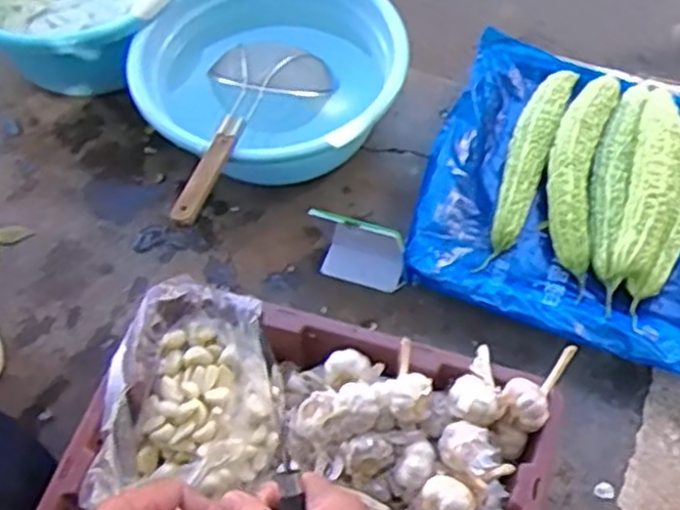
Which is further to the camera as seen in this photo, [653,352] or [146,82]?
[146,82]

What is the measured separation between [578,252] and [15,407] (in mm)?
752

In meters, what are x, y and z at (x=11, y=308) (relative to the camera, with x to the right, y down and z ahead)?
(-0.434, 0.073, 1.007)

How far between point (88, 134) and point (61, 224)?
176 mm

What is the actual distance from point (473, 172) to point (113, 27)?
53.7cm

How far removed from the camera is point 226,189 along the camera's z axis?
1.082 metres

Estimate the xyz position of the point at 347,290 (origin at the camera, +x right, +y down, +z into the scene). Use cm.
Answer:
(1.2, 4.9, 99.6)

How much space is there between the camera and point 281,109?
106.0 cm

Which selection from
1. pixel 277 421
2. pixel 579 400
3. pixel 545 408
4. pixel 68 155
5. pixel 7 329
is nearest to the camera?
pixel 545 408

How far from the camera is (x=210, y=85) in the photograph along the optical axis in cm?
108.2

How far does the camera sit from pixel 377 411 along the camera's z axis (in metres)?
0.738

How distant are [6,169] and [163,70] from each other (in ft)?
0.901

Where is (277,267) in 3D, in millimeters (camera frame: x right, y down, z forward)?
(-84, 19, 1012)

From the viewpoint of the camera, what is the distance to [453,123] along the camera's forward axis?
1036mm

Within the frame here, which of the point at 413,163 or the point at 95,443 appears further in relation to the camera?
the point at 413,163

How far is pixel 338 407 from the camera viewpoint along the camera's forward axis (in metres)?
0.747

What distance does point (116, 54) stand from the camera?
1.095 metres

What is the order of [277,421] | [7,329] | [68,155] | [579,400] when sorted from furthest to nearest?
[68,155]
[7,329]
[579,400]
[277,421]

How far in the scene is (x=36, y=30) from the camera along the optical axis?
1.104 metres

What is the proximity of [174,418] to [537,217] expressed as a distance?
0.555 meters

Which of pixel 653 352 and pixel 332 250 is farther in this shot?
pixel 332 250

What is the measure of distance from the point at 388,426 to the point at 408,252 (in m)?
0.271

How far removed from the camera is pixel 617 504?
82.6 centimetres
